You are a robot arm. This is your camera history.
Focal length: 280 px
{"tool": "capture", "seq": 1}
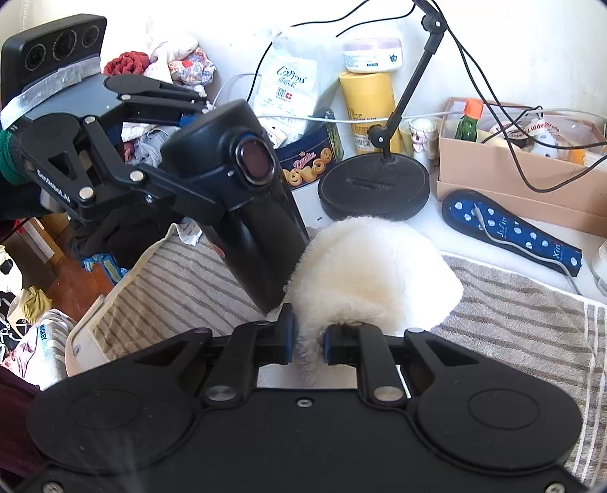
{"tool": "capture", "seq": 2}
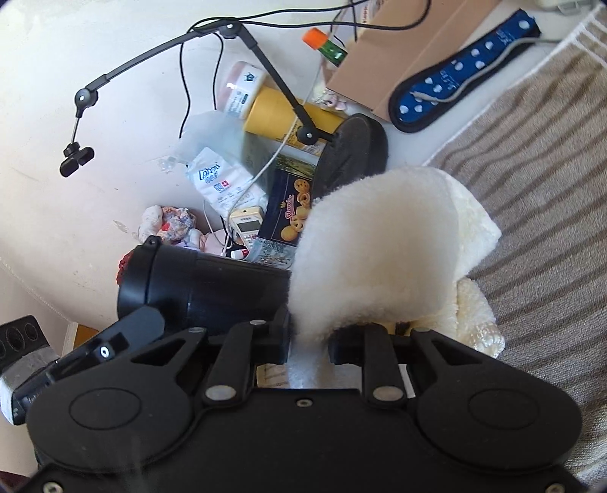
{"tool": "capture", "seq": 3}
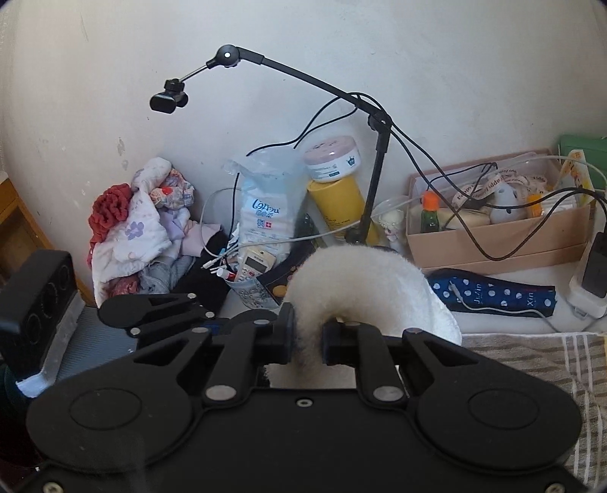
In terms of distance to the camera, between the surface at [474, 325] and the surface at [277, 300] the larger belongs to the surface at [277, 300].
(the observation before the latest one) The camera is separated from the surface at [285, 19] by 0.337 m.
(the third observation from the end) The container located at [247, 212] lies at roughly 0.148 m from the camera.
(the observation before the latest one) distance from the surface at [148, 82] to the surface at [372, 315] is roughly 0.567 m
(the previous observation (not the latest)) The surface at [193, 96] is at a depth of 0.455 m.
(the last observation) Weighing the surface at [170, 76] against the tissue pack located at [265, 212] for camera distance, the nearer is the tissue pack located at [265, 212].
